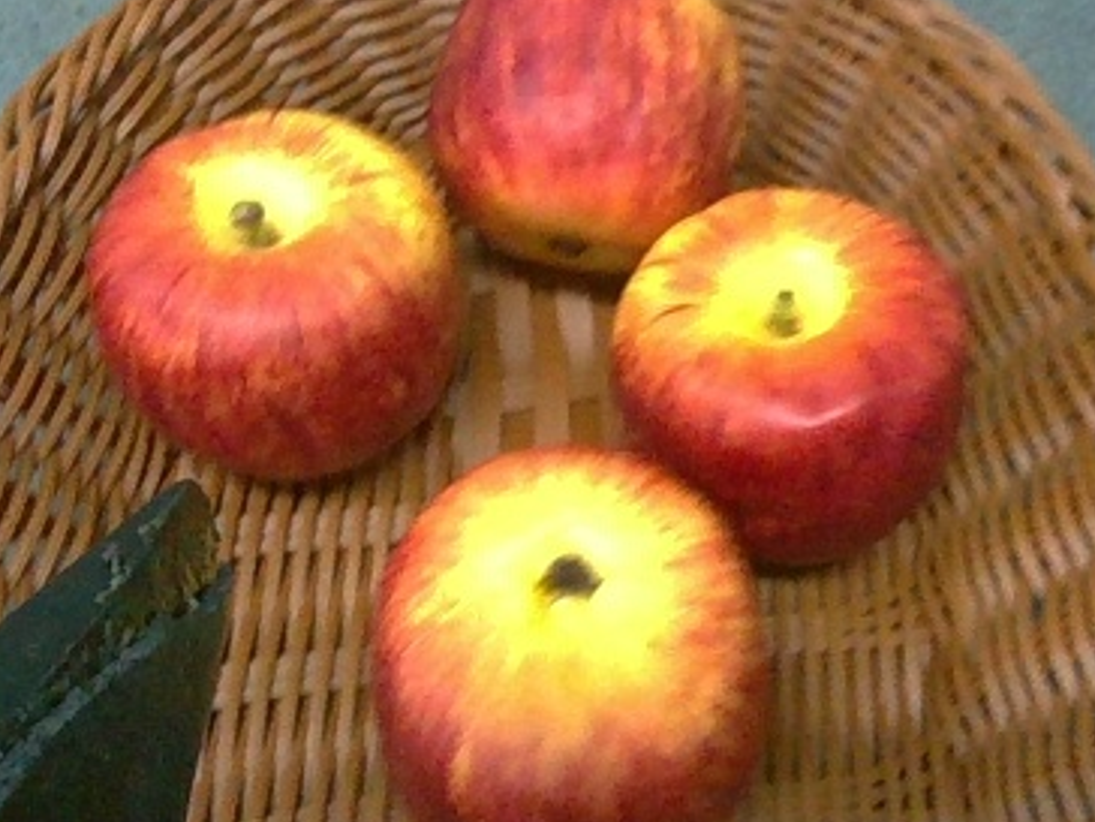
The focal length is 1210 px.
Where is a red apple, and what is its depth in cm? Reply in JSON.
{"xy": [789, 326], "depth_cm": 21.7}
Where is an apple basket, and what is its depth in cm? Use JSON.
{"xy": [1018, 763], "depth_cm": 21.6}
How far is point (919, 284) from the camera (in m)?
0.22
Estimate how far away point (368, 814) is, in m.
0.22
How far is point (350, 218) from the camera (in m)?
0.23
